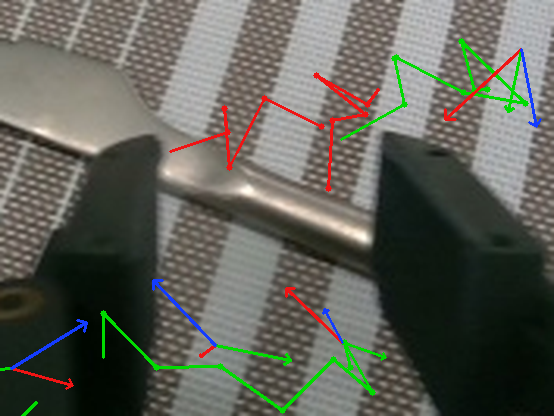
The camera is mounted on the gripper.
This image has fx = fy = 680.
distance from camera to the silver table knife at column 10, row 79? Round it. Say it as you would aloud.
fourteen centimetres
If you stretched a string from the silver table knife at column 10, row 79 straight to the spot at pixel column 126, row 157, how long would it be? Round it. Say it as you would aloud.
seven centimetres
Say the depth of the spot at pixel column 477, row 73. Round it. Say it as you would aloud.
fifteen centimetres
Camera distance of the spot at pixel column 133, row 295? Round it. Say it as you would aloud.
seven centimetres
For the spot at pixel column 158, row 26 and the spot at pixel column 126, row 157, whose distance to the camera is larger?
the spot at pixel column 158, row 26
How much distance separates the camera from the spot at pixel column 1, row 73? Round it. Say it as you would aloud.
fourteen centimetres
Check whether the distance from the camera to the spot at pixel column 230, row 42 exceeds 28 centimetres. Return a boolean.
false
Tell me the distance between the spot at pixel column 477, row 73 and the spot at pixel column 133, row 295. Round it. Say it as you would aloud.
eleven centimetres
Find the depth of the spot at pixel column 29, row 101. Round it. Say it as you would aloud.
fourteen centimetres
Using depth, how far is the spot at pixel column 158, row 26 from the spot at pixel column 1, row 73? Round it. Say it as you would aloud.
four centimetres
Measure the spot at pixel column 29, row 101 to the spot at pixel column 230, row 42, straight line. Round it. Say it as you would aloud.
five centimetres
